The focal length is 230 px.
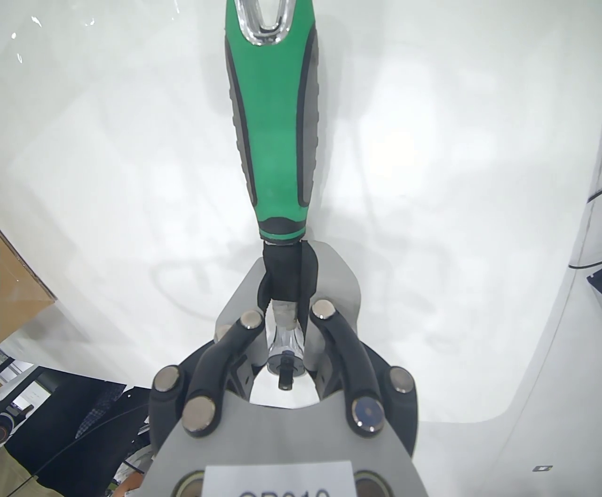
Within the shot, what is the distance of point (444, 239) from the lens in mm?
117

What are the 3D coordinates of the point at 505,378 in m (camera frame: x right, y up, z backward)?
(0.145, -0.087, -0.147)

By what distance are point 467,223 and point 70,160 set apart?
0.234 meters

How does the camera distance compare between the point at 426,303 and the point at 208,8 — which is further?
the point at 426,303

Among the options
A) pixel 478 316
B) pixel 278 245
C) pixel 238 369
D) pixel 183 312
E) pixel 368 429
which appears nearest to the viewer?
pixel 368 429

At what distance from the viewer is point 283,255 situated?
99 millimetres

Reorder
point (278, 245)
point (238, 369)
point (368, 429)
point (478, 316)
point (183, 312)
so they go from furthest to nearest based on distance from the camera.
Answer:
point (183, 312)
point (478, 316)
point (278, 245)
point (238, 369)
point (368, 429)

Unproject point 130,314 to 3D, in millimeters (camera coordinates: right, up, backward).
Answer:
(-158, -62, -217)

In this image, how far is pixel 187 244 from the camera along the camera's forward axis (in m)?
0.152

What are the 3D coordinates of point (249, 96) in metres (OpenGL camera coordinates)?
(-0.013, 0.045, -0.064)

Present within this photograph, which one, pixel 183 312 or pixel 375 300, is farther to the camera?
pixel 183 312

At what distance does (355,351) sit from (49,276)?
0.306m

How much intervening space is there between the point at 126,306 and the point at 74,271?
0.056 metres

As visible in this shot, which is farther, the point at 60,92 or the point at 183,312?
the point at 183,312

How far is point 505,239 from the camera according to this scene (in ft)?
0.357

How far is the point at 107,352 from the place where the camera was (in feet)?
0.934

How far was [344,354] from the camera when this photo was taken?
0.232ft

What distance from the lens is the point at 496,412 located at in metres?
0.167

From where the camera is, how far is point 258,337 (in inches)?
3.21

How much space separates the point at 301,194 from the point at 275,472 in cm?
7.8

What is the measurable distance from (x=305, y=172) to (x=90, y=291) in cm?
24.9

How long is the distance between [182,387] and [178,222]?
0.338 ft

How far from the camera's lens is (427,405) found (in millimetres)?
177
